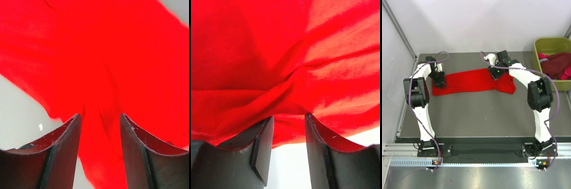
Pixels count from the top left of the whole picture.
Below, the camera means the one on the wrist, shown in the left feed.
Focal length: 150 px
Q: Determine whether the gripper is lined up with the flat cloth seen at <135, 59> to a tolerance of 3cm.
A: nope
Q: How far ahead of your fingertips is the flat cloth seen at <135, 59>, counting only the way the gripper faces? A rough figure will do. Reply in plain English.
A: 8cm along the approach axis.
